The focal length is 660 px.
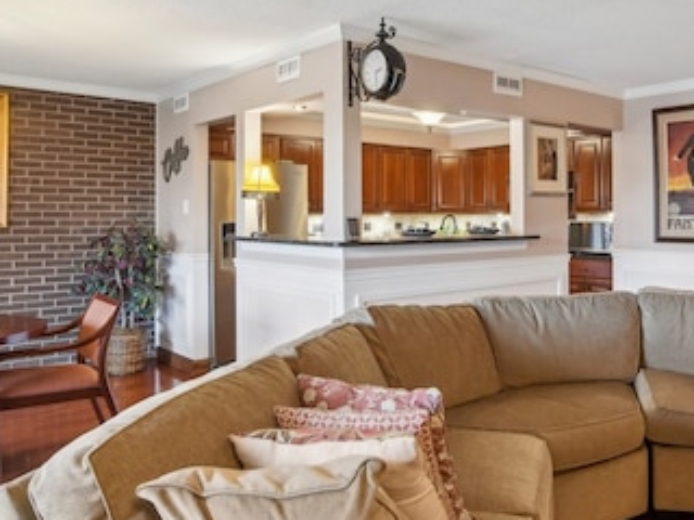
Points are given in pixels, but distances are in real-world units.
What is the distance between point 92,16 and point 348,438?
3.09 metres

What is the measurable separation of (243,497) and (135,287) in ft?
16.4

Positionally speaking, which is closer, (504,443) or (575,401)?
(504,443)

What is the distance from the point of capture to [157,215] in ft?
20.6

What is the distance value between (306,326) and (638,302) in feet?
6.60

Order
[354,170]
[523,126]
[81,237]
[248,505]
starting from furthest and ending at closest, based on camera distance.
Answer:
[81,237] → [523,126] → [354,170] → [248,505]

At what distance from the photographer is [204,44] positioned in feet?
14.2

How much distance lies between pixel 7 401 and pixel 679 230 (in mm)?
4636

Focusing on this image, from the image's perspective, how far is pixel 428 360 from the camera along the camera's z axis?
8.85 feet

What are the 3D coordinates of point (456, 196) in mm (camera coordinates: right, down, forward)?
(1265, -736, 7468)

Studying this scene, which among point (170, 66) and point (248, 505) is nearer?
point (248, 505)

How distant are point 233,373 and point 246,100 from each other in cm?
328

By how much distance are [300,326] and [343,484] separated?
10.6ft

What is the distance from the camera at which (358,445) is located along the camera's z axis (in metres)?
1.43

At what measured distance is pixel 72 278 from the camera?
19.6ft

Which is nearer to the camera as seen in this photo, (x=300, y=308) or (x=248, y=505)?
(x=248, y=505)

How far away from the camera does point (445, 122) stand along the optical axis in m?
6.93

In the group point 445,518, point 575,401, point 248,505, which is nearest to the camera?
point 248,505

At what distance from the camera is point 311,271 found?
4166 mm

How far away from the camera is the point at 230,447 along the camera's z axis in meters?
1.63

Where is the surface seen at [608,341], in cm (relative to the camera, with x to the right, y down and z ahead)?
(122, 38, 299)

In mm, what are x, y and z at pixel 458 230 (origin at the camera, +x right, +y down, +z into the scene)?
(1276, -335, 7403)

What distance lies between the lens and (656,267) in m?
5.31
